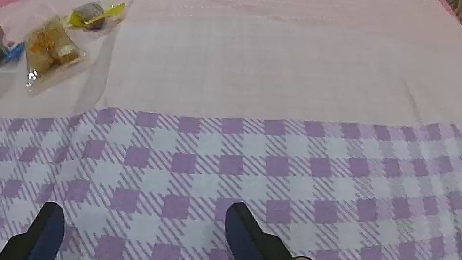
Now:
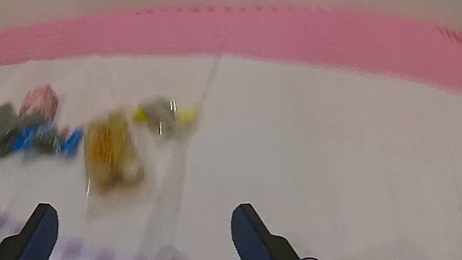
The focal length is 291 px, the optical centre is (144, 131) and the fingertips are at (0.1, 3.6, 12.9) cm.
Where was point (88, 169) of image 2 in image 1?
[30, 64]
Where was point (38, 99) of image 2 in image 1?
out of view
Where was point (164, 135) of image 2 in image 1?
[96, 28]
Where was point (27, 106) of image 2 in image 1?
out of view
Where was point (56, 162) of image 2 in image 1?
[3, 68]
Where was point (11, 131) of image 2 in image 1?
out of view
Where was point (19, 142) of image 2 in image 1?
out of view
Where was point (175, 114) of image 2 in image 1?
[104, 9]
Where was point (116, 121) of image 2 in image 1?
[52, 24]
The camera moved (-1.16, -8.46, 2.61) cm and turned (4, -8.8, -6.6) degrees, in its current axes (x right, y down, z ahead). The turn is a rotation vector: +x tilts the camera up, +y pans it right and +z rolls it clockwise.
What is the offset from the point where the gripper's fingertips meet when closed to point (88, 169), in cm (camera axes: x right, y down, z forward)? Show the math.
Match in image 1: (30, 64)
Lens distortion: too large to triangulate
Estimated depth ~ 22.0 cm
Right of the camera ~ -4.4 cm
Down from the camera ~ 2.9 cm
From the fingertips = (right, down, depth) - fingertips = (-4.4, 2.9, 22.0) - (0.1, 3.6, 12.9) = (-4.5, -0.7, 9.1) cm
Between the fingers? no
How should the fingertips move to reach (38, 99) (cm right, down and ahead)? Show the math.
Match in image 1: out of view, so can't triangulate
Estimated depth ~ 29.4 cm
Right of the camera ~ -11.4 cm
Down from the camera ~ -3.5 cm
From the fingertips = (right, down, depth) - fingertips = (-11.4, -3.5, 29.4) - (0.1, 3.6, 12.9) = (-11.5, -7.1, 16.5) cm
Between the fingers? no
